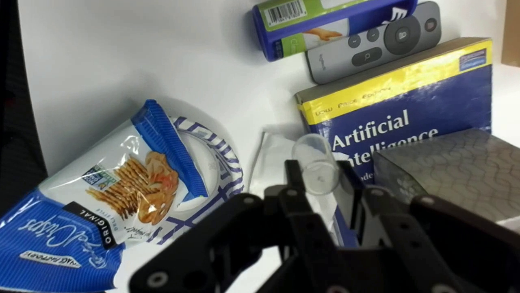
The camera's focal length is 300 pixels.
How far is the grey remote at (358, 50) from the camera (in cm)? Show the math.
Physical size ≈ 13.9 cm
Opposite edges: (309, 69), (440, 20)
Size in the image = √((440 − 309)² + (69 − 20)²) = 140 px
Depth = focal length × physical size / size in the image = 300 × 13.9 / 140 = 29.8 cm
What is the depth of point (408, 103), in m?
0.289
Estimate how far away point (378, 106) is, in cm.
28.7
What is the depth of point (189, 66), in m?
0.295
